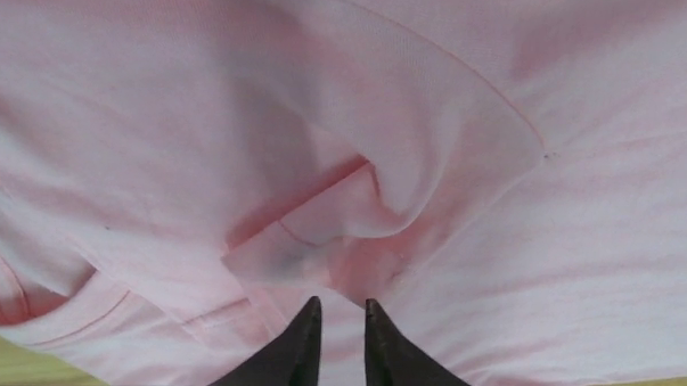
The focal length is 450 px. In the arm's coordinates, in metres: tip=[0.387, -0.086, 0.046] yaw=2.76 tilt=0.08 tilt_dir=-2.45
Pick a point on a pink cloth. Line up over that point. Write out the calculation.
Pink cloth: at (213, 146)
Where the gripper would land: (341, 269)
Error right in the image ≈ -0.038 m
Error up in the image ≈ 0.045 m
Image right, in the arm's axes = (cos(yaw), sin(yaw)) = (cos(2.76), sin(2.76)) = (-0.928, 0.372)
Image up, in the arm's axes = (-sin(yaw), cos(yaw)) = (-0.372, -0.928)
Move = error right × image right + error up × image up = -0.038 × (-0.928, 0.372) + 0.045 × (-0.372, -0.928) = (0.019, -0.056) m
Goal = tip + move = (0.387, -0.086) + (0.019, -0.056) = (0.406, -0.142) m
Length of the move = √(0.019² + (-0.056)²) = 0.059 m
Already lined up (within 0.02 m)? 0.059 ≥ 0.02, so no
